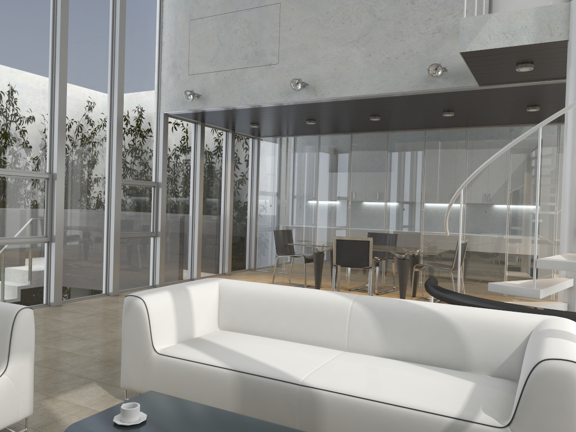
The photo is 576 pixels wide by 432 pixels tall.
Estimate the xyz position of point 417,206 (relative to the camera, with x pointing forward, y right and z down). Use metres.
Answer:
(8.53, 2.22, -0.17)

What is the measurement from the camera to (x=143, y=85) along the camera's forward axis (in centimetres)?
741

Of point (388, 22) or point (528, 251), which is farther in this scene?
point (528, 251)

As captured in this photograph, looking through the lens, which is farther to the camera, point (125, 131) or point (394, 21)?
point (125, 131)

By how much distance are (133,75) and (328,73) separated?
114 inches

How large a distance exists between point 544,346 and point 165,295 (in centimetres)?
224

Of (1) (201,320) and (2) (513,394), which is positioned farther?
(1) (201,320)

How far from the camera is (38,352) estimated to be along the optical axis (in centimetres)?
420

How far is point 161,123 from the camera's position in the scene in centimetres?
765

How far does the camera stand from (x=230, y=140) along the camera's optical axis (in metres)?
9.26

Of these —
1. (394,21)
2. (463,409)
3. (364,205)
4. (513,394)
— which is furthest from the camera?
(364,205)

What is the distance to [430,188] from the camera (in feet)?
27.7

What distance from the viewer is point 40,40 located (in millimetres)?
5921

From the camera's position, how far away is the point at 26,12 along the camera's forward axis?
575 cm

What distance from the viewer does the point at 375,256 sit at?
325 inches

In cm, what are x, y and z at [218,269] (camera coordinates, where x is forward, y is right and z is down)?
(923, -128, 99)

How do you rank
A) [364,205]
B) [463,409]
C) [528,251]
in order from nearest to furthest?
[463,409], [528,251], [364,205]

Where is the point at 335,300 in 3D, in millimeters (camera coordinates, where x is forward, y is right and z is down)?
(3325, 317, 564)

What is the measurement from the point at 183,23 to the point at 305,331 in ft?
18.8

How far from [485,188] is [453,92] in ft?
8.95

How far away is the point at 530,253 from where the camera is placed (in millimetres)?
7730

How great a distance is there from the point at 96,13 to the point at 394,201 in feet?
17.9

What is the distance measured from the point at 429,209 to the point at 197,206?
394cm
